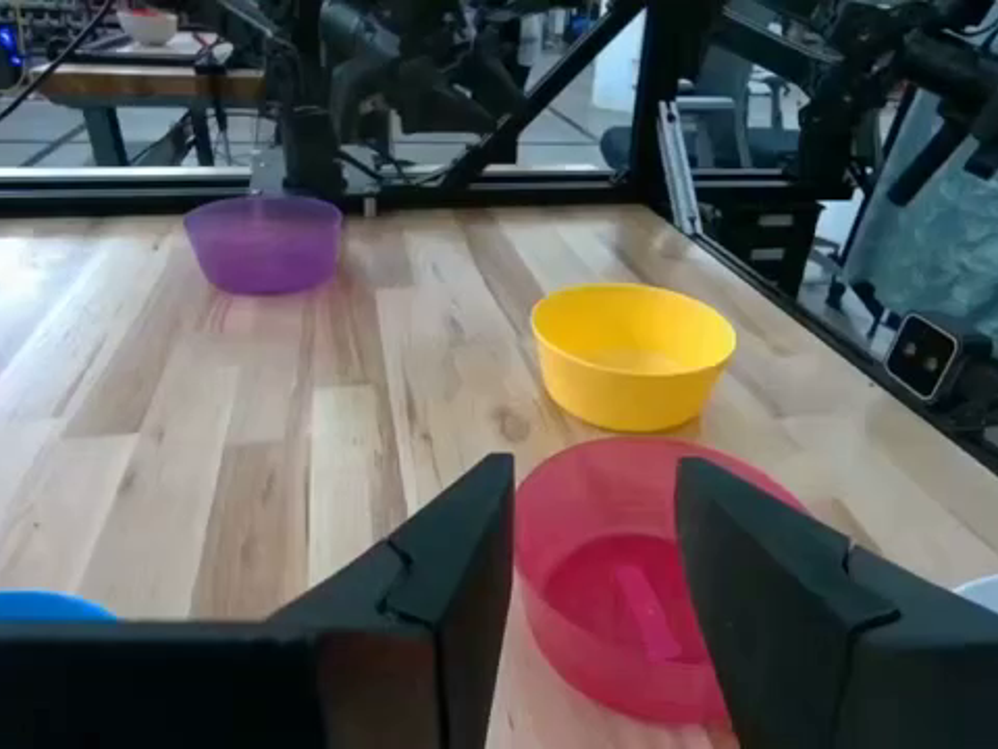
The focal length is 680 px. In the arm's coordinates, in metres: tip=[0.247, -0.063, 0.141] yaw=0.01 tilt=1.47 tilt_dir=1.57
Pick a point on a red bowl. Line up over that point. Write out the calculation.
Red bowl: pixel (589, 583)
Spot straight below the gripper: below the picture
Gap right in the picture ≈ 0.021 m
Gap up in the picture ≈ 0.134 m
Picture right, in the arm's axes = (cos(yaw), sin(yaw)) = (cos(0.01), sin(0.01)) = (1.000, 0.010)
Picture up, in the arm's axes = (-sin(yaw), cos(yaw)) = (-0.010, 1.000)
Move = gap right × picture right + gap up × picture up = 0.021 × (1.000, 0.010) + 0.134 × (-0.010, 1.000) = (0.020, 0.134) m
Goal = tip + move = (0.247, -0.063) + (0.020, 0.134) = (0.267, 0.071) m
Length of the move = √(0.020² + 0.134²) = 0.135 m
Lined up to begin with (within 0.02 m)? 0.135 ≥ 0.02, so no
